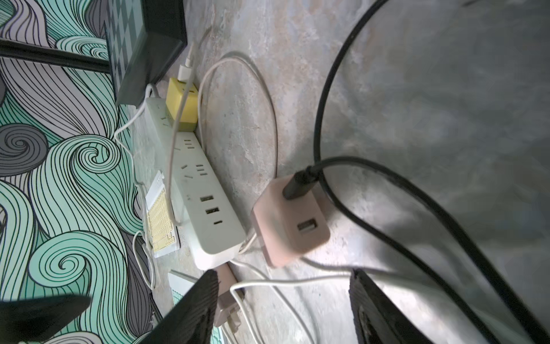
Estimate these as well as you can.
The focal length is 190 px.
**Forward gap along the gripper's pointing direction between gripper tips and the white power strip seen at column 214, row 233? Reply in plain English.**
Counting only the direction the gripper points, the white power strip seen at column 214, row 233 is ahead of the jaw tips by 6.2 cm.

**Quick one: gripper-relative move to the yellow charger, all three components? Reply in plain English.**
Getting the fingertips onto the yellow charger requires moving 11.8 cm to the left, 6.9 cm up and 16.8 cm forward.

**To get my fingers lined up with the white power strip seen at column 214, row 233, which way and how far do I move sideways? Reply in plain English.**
I need to move sideways to line up with the white power strip seen at column 214, row 233, and the move is 5.7 cm to the left.

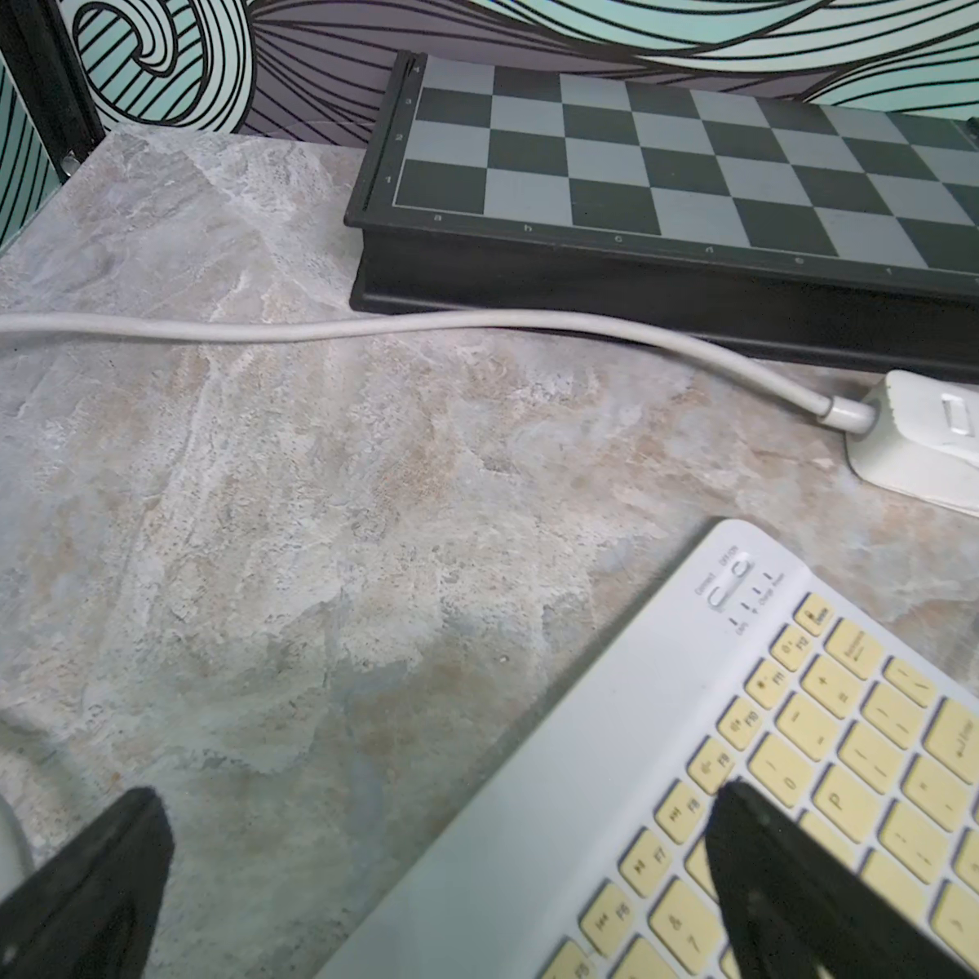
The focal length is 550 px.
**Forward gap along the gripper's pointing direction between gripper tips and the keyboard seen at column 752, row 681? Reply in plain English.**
Counting only the direction the gripper points, the keyboard is ahead of the jaw tips by 7.1 cm.

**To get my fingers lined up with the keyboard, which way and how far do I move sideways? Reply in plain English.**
I need to move sideways to line up with the keyboard, and the move is 10.3 cm to the right.

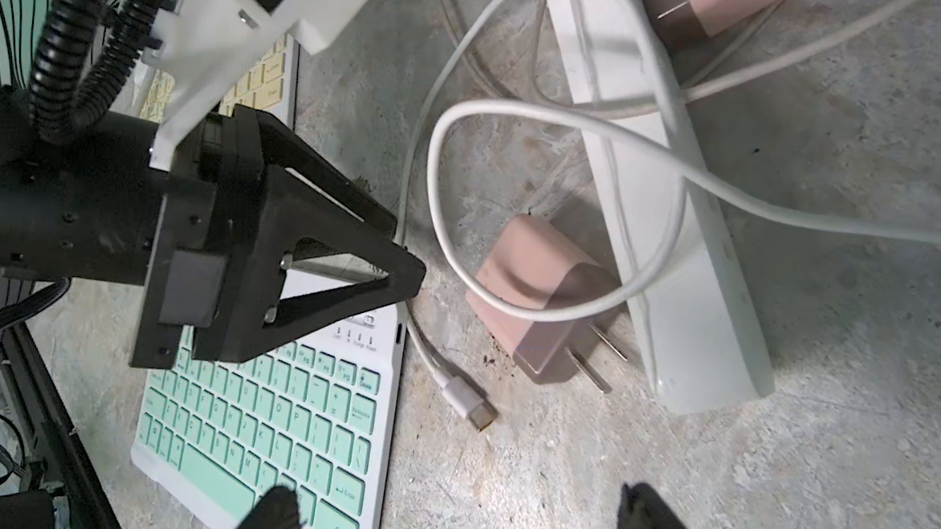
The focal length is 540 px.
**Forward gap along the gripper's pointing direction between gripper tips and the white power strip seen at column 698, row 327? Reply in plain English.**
Counting only the direction the gripper points, the white power strip seen at column 698, row 327 is ahead of the jaw tips by 4.9 cm.

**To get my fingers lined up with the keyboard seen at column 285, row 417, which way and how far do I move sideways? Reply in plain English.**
I need to move sideways to line up with the keyboard seen at column 285, row 417, and the move is 9.0 cm to the left.

